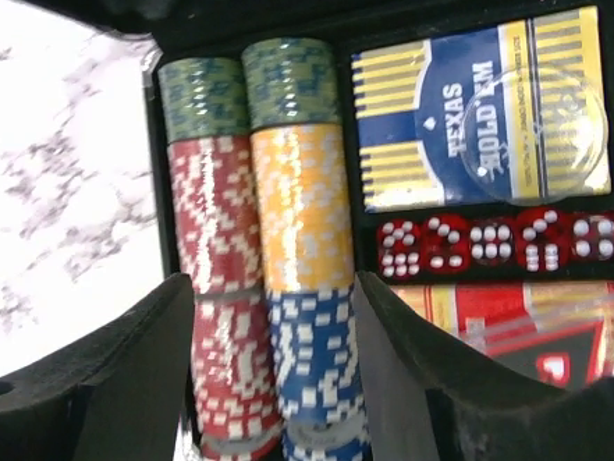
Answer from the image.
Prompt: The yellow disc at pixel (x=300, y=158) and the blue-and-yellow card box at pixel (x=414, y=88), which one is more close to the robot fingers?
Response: The yellow disc sits closer.

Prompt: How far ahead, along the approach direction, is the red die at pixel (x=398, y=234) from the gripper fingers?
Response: 56 millimeters or so.

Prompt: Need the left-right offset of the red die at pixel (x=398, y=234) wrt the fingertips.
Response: It comes to 48 millimeters right.

